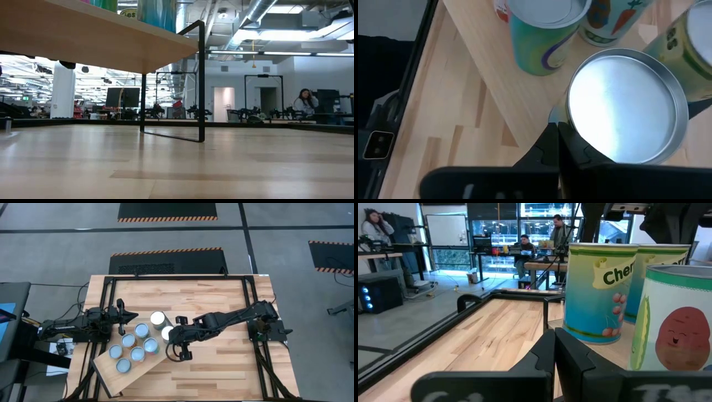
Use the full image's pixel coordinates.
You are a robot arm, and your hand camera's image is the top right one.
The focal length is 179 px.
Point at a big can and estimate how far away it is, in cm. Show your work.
Location: (625, 105)
Edges: (576, 71), (681, 141)
Apparent size = sqrt((681 - 576)^2 + (141 - 71)^2) = 126 px
True size ≈ 7.5 cm
Depth = focal length * true size / apparent size = 179 * 7.5 / 126 = 10.7 cm
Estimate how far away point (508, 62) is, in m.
0.205
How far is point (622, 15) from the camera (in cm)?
16.5
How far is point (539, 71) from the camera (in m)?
0.192
